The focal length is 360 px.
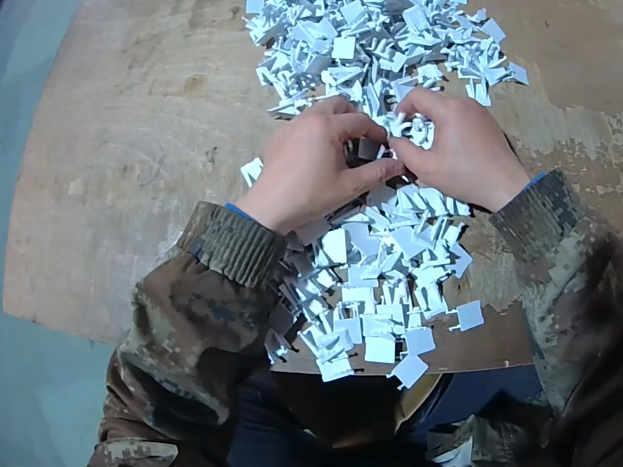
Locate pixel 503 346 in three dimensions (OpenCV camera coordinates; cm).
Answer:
(18.2, 11.3, 30.3)

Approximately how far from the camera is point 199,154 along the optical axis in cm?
39.5

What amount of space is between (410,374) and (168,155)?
35.4cm

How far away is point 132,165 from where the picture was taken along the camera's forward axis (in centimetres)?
40.9

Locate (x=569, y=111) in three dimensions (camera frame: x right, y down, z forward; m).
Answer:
(0.302, -0.139, 0.329)

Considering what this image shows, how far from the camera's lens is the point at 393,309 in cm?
32.0

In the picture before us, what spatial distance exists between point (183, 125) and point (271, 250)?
8.78 inches

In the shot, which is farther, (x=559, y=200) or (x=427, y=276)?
(x=427, y=276)

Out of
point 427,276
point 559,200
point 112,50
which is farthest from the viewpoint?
point 112,50

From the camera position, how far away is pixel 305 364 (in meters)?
0.334

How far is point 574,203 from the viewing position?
0.253 metres

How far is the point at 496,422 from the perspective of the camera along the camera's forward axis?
12.47 inches

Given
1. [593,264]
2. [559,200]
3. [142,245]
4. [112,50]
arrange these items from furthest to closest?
[112,50] > [142,245] > [559,200] > [593,264]

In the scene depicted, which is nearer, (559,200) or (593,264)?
(593,264)

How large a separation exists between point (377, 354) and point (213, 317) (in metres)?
0.149

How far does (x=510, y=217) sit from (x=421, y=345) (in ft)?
0.464

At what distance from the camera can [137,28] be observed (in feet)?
1.529

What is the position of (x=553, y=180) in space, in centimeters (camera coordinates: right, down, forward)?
(20.5, -4.2, 25.7)

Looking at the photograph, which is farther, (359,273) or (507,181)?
(359,273)

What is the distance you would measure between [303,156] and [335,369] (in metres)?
0.194

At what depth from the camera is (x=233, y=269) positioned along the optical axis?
0.919 feet

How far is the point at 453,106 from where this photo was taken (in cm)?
26.6

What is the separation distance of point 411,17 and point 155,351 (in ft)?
1.361
